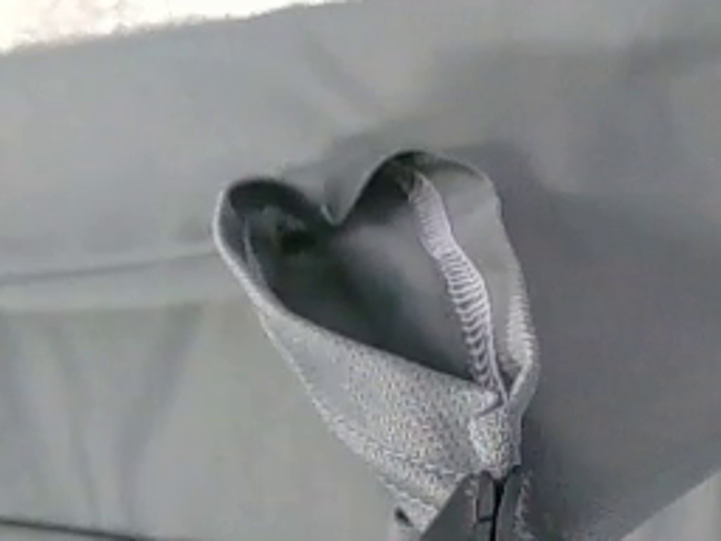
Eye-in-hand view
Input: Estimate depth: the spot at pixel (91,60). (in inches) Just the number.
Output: 13.3
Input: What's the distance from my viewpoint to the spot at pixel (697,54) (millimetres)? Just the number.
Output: 244
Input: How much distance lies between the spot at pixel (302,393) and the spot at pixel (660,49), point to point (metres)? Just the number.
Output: 0.142
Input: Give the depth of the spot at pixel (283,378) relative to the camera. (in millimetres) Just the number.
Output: 327
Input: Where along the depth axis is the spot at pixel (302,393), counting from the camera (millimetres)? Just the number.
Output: 324
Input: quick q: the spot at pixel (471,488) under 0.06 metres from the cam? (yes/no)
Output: No
